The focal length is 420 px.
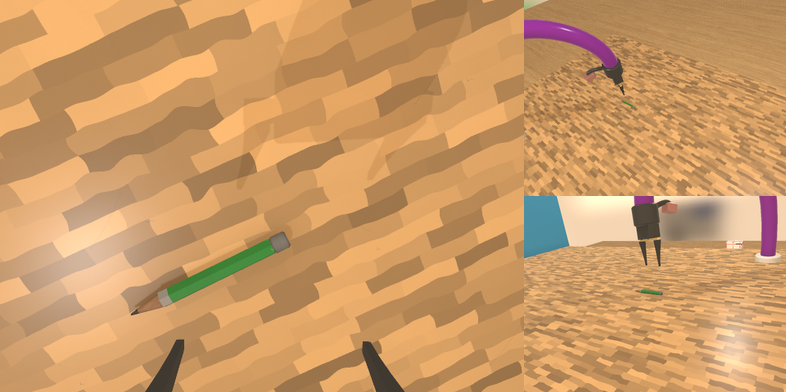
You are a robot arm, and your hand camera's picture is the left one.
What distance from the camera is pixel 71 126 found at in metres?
0.206

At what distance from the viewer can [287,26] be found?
20.6 cm

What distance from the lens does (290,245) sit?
23.0 cm

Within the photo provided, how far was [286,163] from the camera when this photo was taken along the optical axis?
0.225 metres

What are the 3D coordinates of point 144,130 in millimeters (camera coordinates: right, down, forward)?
(-58, -33, 211)

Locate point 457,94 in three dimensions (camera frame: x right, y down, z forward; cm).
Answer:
(10.7, -5.6, 22.7)

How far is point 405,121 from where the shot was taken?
228mm

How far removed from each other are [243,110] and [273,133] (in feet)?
0.066

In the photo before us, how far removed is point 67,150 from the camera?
0.685 ft

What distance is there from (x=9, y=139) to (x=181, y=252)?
100 mm

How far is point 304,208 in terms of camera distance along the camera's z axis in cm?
23.4

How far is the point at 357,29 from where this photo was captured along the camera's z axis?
0.693ft

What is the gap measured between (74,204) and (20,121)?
4.7 centimetres

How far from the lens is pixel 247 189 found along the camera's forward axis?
22.6 centimetres

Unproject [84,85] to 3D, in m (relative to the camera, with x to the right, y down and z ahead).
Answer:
(-0.084, -0.052, 0.202)
